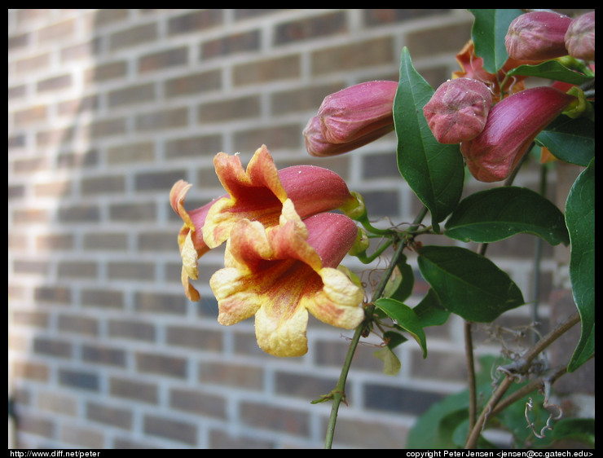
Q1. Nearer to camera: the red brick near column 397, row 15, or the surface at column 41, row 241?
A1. Pretty sure it's the red brick near column 397, row 15.

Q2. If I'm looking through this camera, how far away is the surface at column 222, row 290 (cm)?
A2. The depth is 70.3 cm.

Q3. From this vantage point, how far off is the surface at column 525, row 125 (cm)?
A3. Somewhere near 74.7 cm.

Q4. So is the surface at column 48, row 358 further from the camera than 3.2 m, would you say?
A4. Nope.

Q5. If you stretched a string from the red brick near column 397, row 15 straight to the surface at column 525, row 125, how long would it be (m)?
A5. My estimate is 0.934 m.

